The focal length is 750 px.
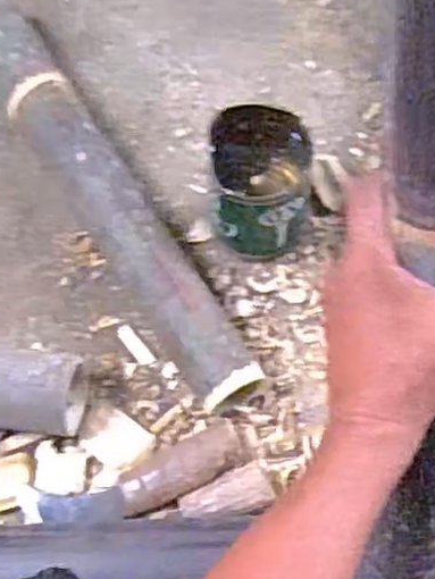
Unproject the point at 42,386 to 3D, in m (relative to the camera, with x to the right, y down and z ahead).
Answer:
(-0.145, 0.085, 0.650)

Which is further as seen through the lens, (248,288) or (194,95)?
(194,95)

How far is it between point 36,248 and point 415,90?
0.521m

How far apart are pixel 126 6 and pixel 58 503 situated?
0.543 metres

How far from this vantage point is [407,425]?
37.0 cm

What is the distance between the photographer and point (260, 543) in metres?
0.328

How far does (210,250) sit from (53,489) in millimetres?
282

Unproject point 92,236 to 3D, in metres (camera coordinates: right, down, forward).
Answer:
(-0.117, -0.045, 0.767)

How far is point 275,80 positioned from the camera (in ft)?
2.814

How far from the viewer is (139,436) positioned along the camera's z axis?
0.702m

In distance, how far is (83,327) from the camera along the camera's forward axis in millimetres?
753

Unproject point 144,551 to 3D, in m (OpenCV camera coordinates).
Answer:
(-0.060, 0.215, 0.599)

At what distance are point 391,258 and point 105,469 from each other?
404mm

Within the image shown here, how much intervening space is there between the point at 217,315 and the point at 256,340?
71 millimetres

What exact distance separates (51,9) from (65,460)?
49.5 cm

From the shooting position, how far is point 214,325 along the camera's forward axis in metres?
0.677

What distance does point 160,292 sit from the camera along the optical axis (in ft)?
2.285

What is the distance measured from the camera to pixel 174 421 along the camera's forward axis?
708 millimetres

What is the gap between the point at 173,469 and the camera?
655 mm
